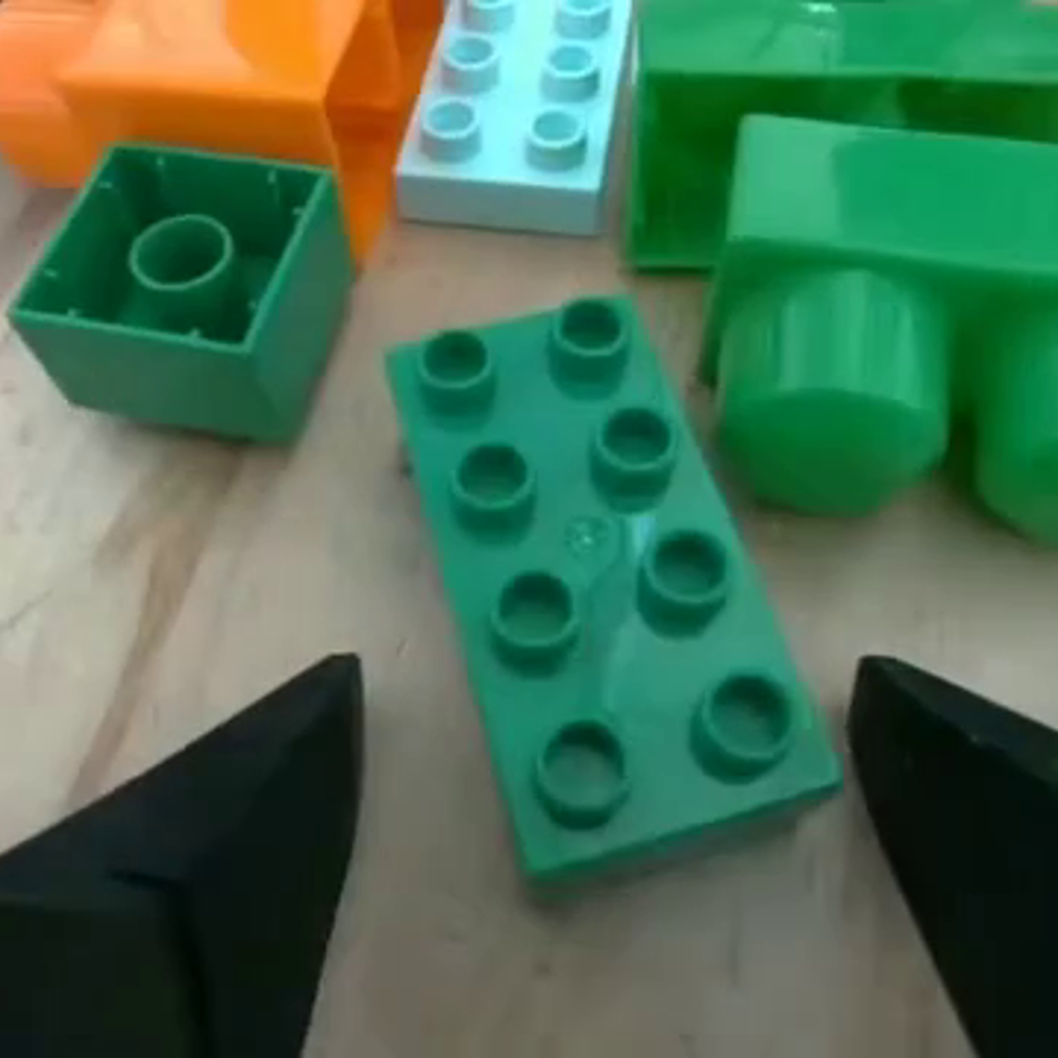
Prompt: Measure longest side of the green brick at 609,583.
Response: Roughly 6.3 cm

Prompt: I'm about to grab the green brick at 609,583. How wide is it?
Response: Roughly 3.1 cm

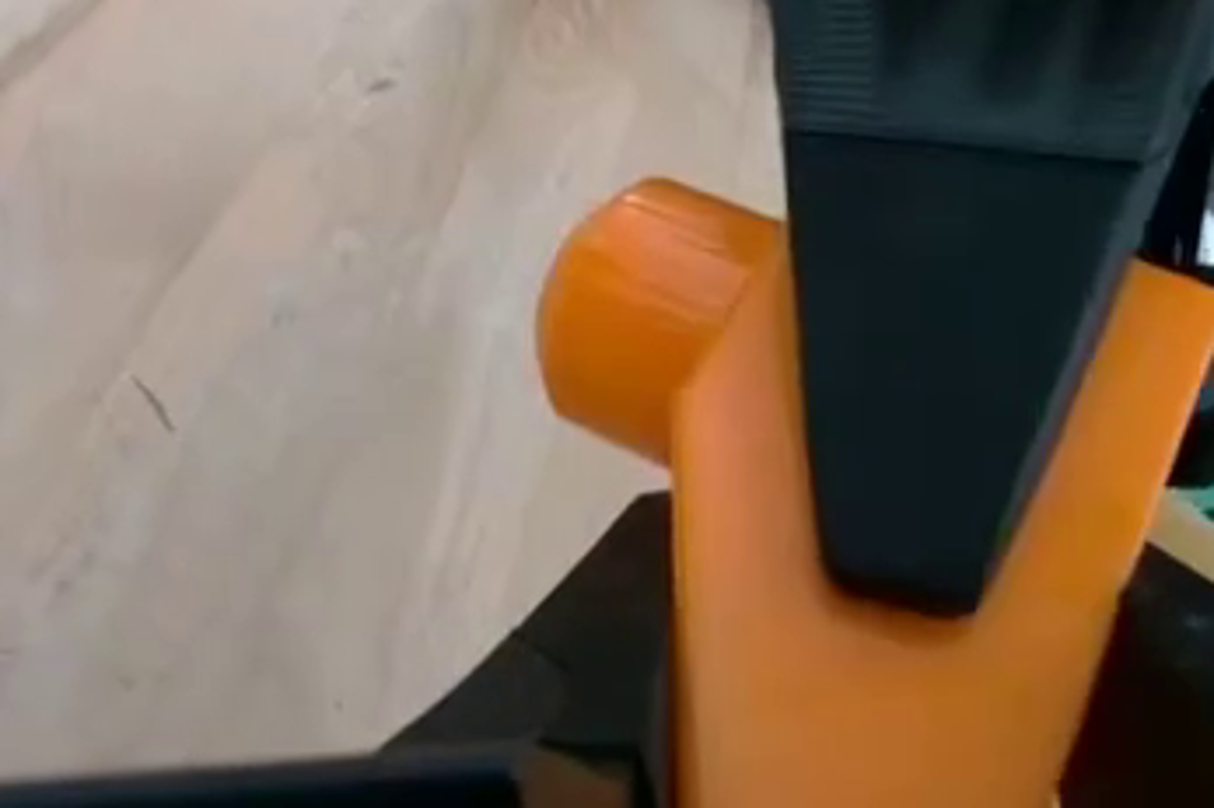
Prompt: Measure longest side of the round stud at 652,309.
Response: Roughly 2.4 cm

